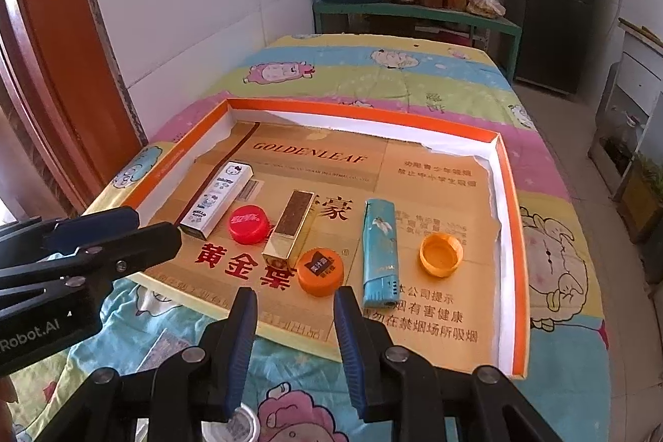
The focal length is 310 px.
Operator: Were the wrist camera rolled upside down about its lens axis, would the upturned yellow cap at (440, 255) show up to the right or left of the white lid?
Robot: left
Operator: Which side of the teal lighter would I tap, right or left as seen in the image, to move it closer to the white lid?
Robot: right
